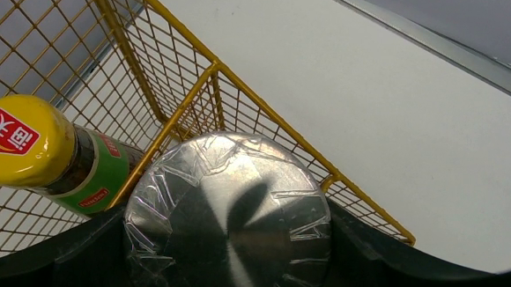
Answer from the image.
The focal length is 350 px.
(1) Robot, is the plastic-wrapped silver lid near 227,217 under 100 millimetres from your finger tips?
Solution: yes
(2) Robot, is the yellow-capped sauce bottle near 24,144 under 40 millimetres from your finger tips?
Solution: no
